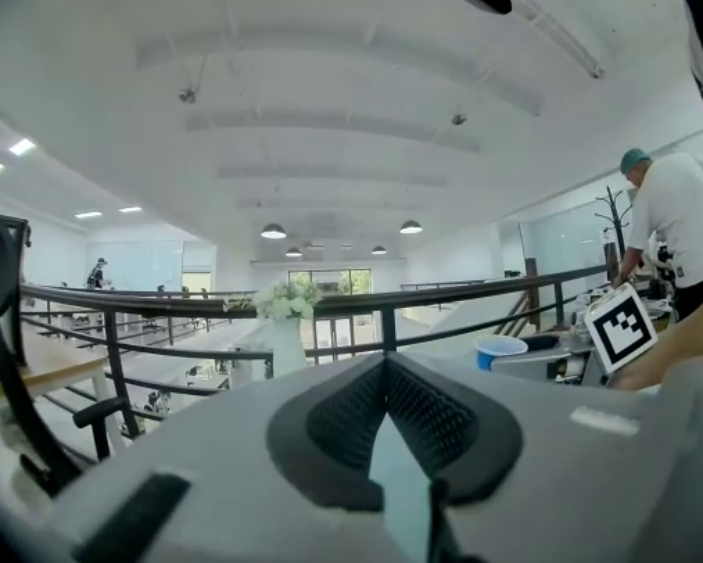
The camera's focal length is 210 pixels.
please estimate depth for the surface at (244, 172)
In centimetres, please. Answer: 412 centimeters
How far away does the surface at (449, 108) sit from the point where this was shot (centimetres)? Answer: 248 centimeters
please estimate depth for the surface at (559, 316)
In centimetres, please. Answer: 116 centimeters
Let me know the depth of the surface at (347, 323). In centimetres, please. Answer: 873 centimeters
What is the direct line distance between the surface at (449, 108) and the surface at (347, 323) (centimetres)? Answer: 795 centimeters
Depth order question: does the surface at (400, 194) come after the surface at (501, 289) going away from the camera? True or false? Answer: True
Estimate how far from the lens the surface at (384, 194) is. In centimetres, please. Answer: 535 centimeters
